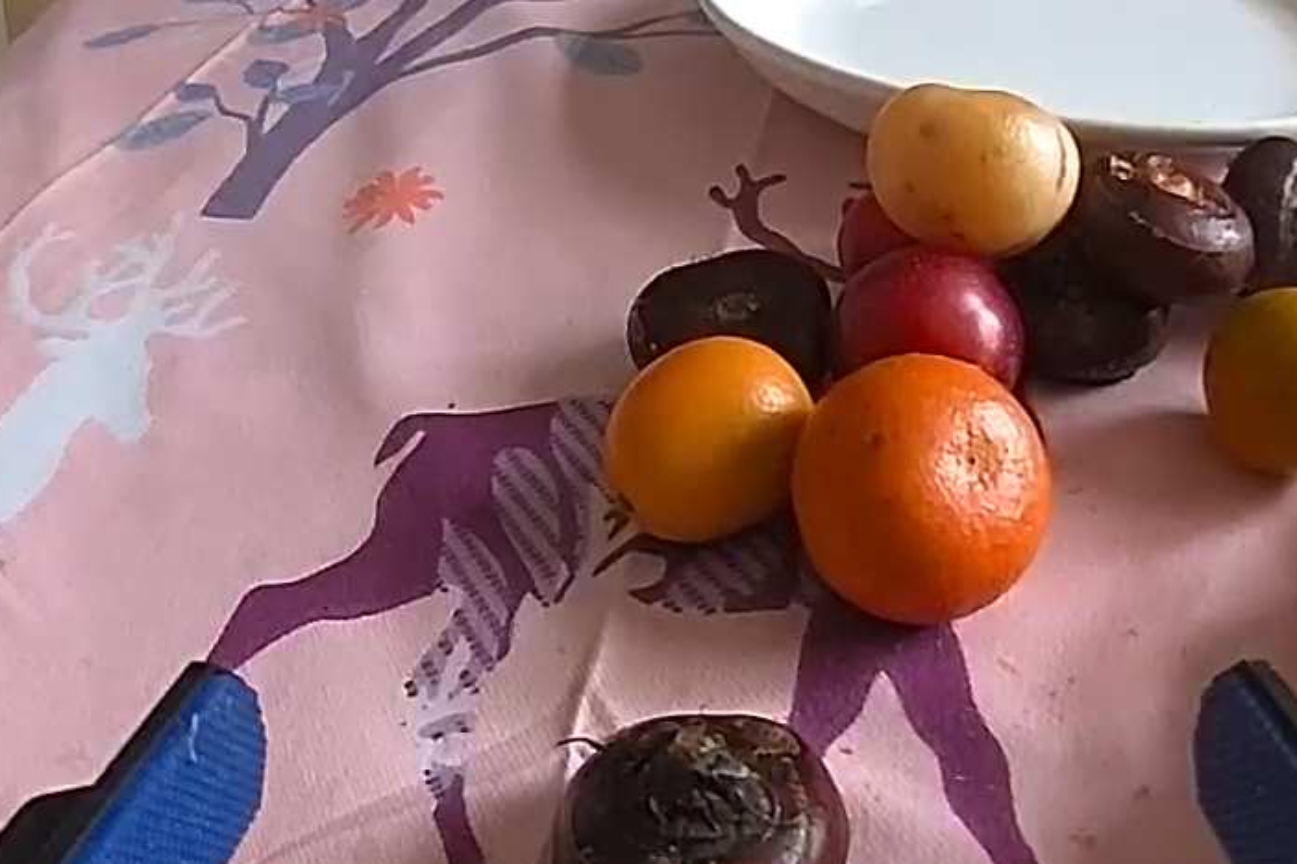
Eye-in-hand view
For someone being photographed and looking back at this camera, is the white plate @ [1148, 6] on their left or right? left
Starting at the pale yellow fruit @ [974, 172] and applying the offset to the dark fruit @ [705, 824] twice, on which side of the dark fruit @ [705, 824] do you land, left or right? left
In a depth map from this camera where larger values mean farther, would the chestnut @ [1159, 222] have a larger value than the dark fruit @ [705, 824]? yes
Wiping the photo from its left edge toward its right edge, which gets reached sooner, the chestnut or the dark fruit @ [705, 824]? the dark fruit
If I flick the chestnut sideways toward whichever left-or-right border of the image is closest, does it go right or left? right
Suppose a depth sensor read the dark fruit @ [705, 824] as exactly as far away as the chestnut, and the reading for the chestnut was accurate. Was the reading for the dark fruit @ [705, 824] too high or too low? too high
